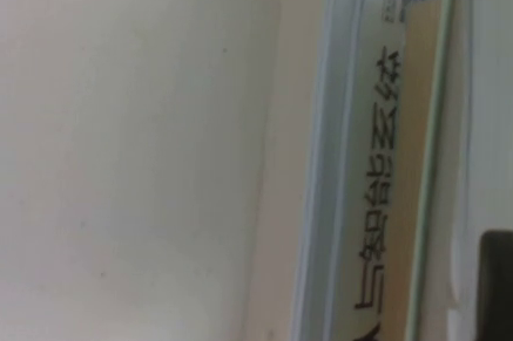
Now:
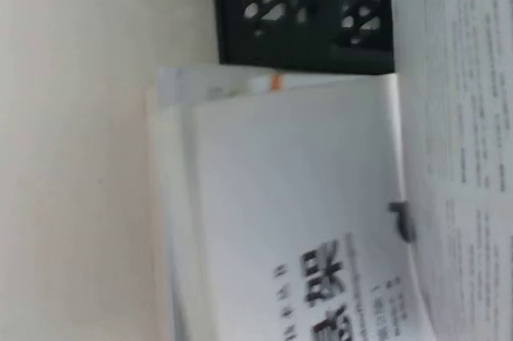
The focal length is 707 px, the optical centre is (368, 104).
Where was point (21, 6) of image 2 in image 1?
out of view
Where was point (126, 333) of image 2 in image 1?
[226, 259]
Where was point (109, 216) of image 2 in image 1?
[232, 99]
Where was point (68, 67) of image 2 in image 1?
out of view
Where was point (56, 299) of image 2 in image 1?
[156, 195]
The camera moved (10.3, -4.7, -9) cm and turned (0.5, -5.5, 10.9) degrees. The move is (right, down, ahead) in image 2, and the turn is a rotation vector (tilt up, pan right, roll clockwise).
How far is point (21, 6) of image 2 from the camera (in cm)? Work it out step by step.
In image 1: out of view, so can't triangulate
Depth by eye ≈ 33.6 cm
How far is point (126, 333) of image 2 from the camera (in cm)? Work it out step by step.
In image 1: (226, 259)
Lens distortion: small
With the camera's turn undone = (226, 259) rotated by (-0.5, 5.5, -10.9) degrees = (327, 281)
Shift in x = 327 - 126 = 201 px
Pixels from centre = 327 - 368 = -41 px
Depth = (focal length × move right - pixels from centre × move ahead) / shift = (707 × 10.3 - (-41) × (-9)) / 201 = (7282.1 - 369) / 201 = 6913.1 / 201 = 34.4 cm
